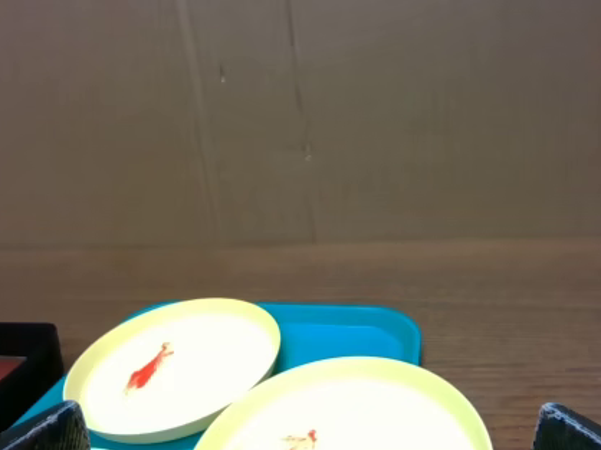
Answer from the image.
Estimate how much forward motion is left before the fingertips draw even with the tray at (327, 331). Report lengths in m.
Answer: Looks like 0.298 m.
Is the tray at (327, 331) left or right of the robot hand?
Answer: It's right for the tray at (327, 331).
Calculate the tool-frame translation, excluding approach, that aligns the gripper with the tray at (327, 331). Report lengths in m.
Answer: It's 0.016 m to the right and 0.174 m down.
